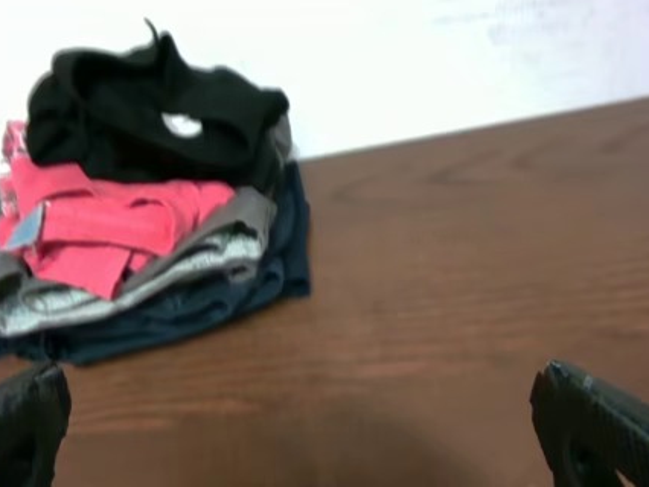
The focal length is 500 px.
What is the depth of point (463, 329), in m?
0.371
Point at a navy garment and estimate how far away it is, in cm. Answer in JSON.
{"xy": [200, 305], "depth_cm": 36.8}
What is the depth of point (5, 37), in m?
0.525
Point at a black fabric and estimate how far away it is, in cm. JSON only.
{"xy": [102, 99], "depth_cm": 34.7}
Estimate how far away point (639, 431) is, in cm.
6.8
